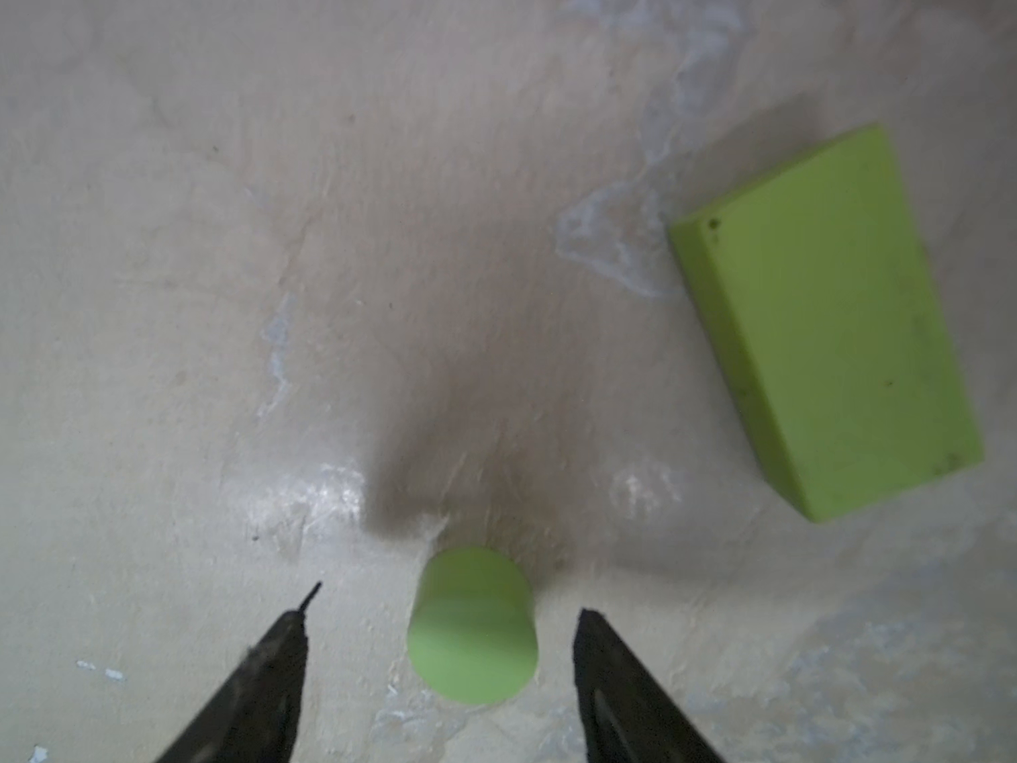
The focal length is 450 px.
Width-wise, the lime green disc at [472, 641] comes in at 0.028 meters.
